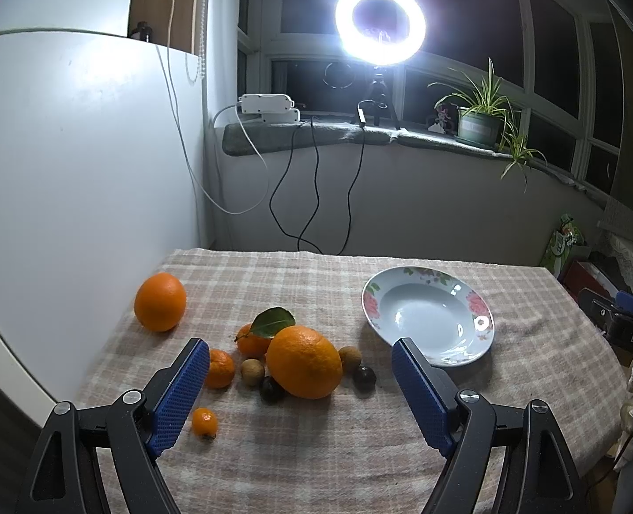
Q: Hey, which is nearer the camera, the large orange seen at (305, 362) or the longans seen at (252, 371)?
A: large orange
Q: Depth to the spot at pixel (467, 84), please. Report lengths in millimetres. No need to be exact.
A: 1089
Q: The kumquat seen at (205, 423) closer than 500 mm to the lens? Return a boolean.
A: True
